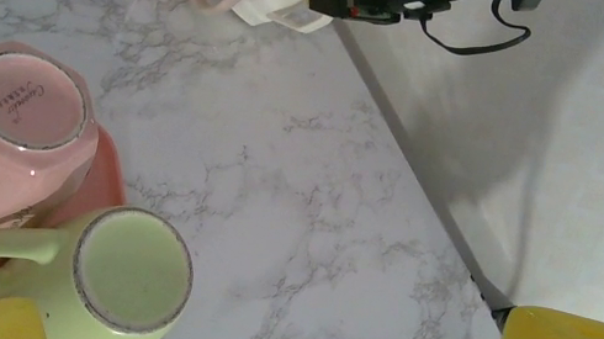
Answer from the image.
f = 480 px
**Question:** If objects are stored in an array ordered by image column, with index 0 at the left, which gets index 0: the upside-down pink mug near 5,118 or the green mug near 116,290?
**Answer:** the upside-down pink mug

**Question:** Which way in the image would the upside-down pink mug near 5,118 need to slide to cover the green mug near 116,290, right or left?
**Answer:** right

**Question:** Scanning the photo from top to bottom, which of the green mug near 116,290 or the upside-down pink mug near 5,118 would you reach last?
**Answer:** the green mug

